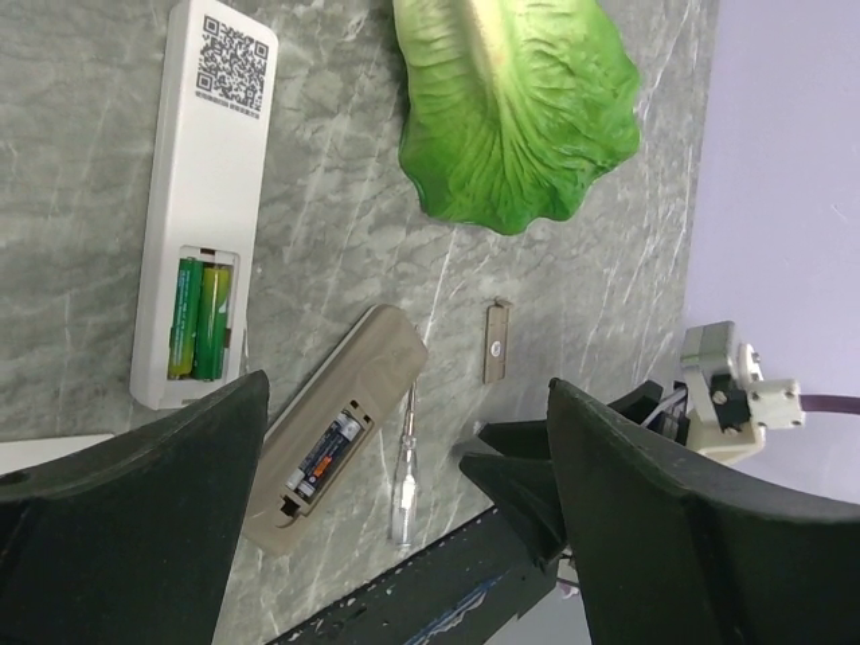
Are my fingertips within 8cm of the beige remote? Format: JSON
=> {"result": false}
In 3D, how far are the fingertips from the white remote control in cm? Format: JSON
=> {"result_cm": 10.8}
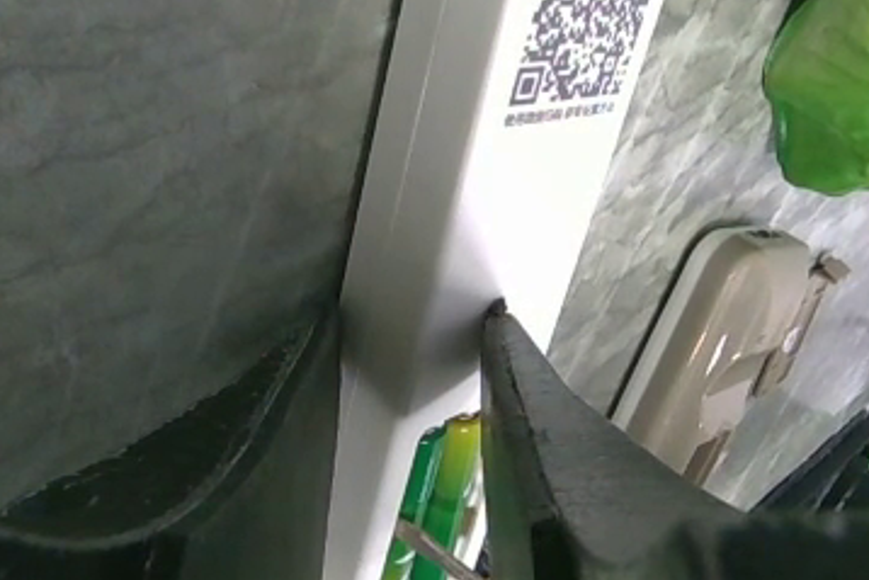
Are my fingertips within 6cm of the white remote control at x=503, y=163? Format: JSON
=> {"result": true}
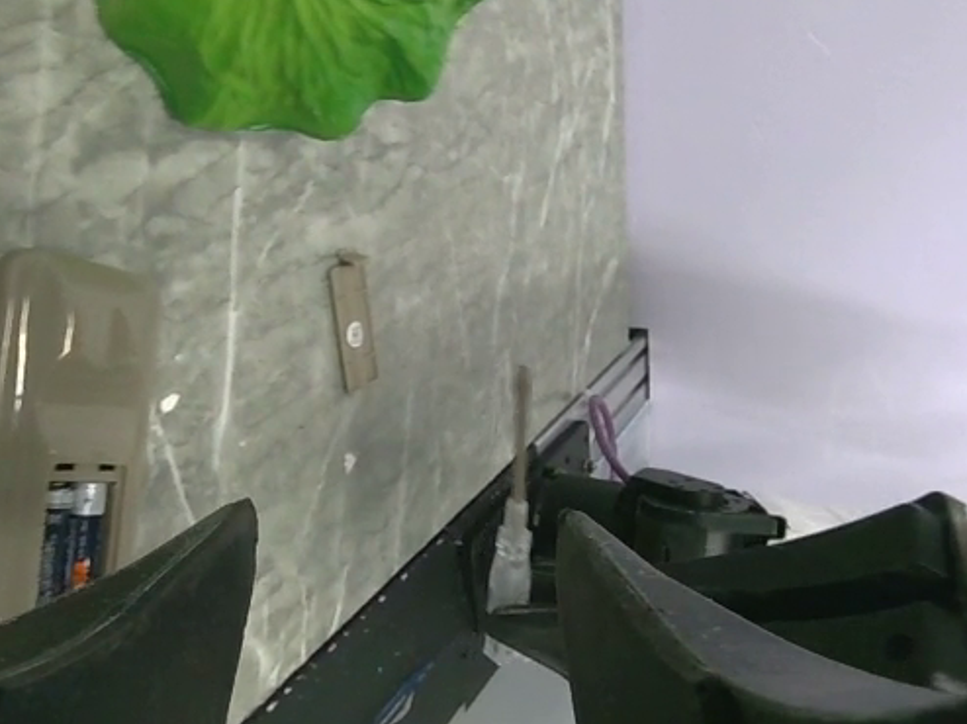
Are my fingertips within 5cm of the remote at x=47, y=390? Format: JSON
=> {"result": false}
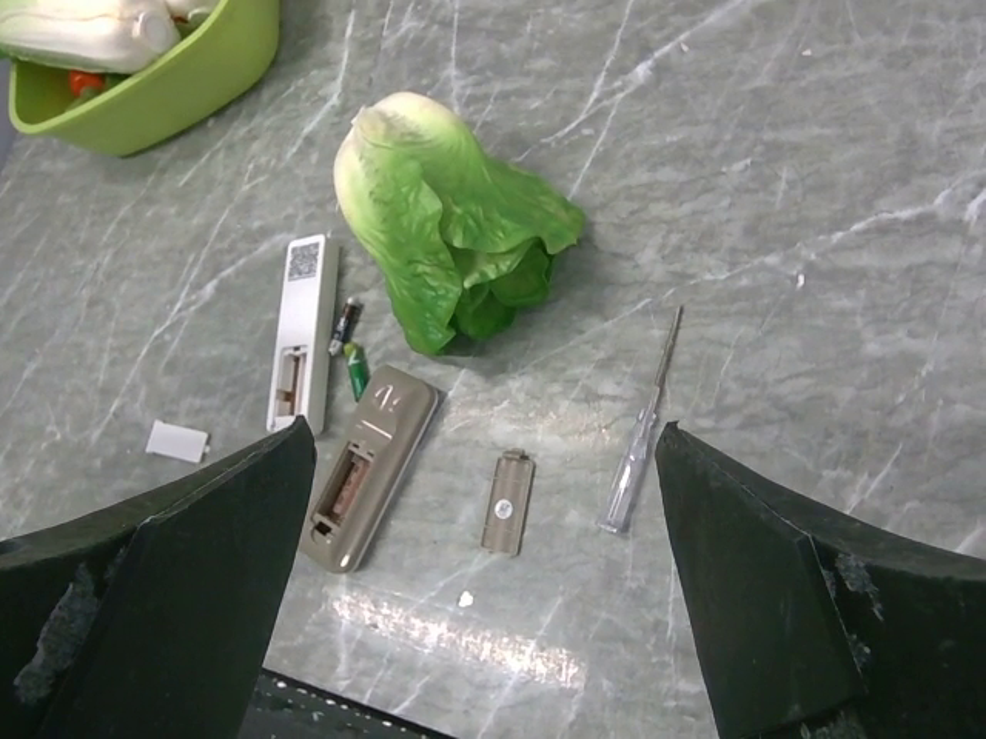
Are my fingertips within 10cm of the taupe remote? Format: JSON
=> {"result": false}
